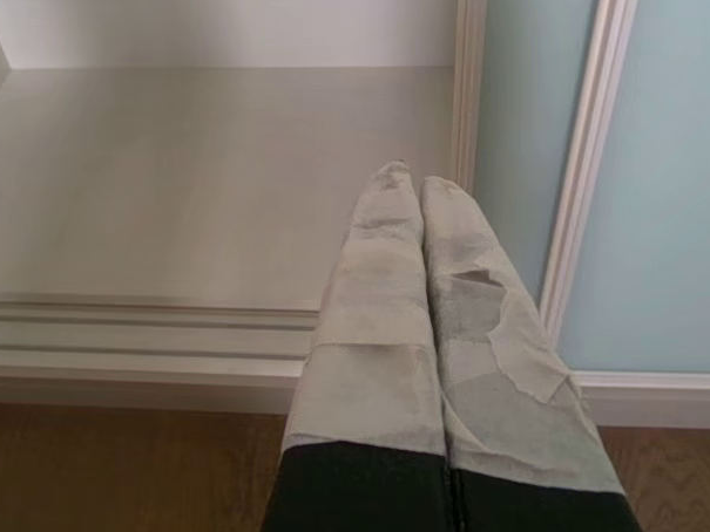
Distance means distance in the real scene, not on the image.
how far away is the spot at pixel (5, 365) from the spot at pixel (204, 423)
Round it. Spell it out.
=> Twenty-four centimetres.
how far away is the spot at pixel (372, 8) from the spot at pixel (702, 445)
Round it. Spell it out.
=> Seventy-four centimetres.
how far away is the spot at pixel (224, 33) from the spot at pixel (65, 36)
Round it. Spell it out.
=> Twenty-six centimetres.
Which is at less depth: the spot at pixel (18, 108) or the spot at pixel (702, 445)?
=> The spot at pixel (702, 445).
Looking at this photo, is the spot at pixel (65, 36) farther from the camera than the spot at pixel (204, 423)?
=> Yes.
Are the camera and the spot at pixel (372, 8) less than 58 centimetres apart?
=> No.
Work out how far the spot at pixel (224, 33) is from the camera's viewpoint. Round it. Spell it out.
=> One hundred sixteen centimetres.
